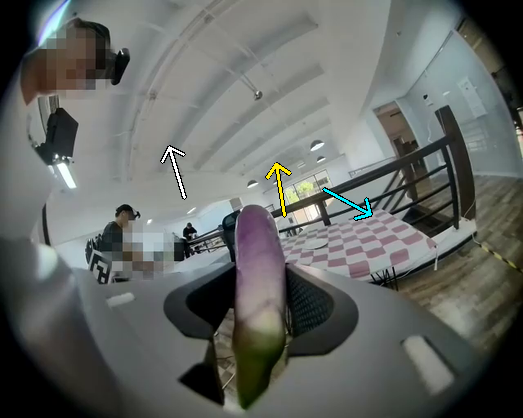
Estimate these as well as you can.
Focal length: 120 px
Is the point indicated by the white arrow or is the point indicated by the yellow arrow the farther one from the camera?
point indicated by the yellow arrow
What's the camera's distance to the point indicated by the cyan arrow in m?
0.74
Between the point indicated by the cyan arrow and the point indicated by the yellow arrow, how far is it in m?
6.48
